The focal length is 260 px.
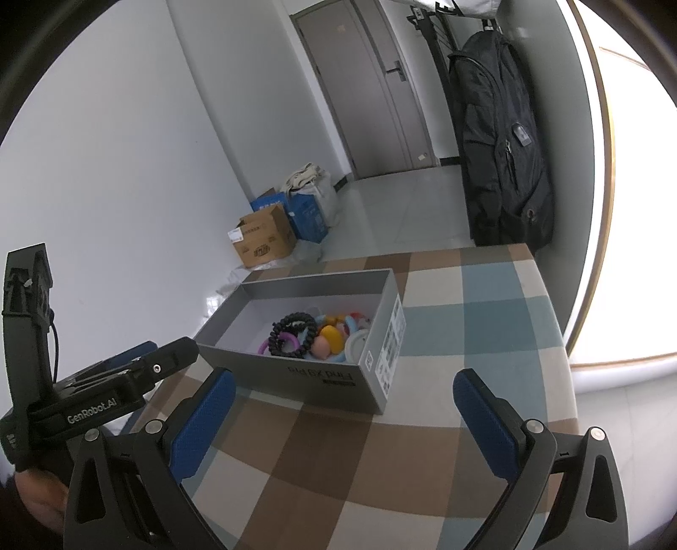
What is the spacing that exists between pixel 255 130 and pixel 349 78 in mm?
1188

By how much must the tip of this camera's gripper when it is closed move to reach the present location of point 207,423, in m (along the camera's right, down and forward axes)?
(-0.049, 0.008, -0.056)

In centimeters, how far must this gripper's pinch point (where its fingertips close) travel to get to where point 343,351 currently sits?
8.9

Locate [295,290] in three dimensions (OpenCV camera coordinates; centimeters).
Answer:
(-5.0, -0.4, 26.2)

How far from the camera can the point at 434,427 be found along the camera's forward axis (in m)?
0.153

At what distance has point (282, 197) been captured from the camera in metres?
1.273

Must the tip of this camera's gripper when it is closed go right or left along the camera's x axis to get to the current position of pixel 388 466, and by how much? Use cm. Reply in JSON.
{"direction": "right", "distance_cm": 2.7}

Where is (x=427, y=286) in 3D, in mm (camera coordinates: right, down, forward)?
(88, -9, 273)

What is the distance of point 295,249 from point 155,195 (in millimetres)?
734

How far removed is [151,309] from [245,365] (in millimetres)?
959

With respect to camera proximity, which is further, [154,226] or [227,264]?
[227,264]

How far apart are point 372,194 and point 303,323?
74.80 inches

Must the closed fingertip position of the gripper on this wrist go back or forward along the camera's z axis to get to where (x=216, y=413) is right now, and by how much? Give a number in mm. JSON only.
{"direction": "back", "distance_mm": 49}

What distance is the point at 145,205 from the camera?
0.796 metres

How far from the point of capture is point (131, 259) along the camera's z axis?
2.493 feet

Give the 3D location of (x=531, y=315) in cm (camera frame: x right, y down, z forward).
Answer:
(16.4, 1.9, 18.8)

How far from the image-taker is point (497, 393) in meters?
0.152

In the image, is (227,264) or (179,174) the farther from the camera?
(227,264)

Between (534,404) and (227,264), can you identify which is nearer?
(534,404)

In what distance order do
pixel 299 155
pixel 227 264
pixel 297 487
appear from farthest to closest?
pixel 299 155, pixel 227 264, pixel 297 487

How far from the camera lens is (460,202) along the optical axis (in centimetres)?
139.2

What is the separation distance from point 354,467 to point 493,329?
0.512 feet

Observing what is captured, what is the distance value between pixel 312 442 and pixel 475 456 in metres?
0.117

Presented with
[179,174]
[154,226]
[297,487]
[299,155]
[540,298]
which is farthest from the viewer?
[299,155]

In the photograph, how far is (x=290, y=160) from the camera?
66.95 inches

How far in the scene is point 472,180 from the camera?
393 mm

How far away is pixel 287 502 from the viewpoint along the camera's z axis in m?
0.136
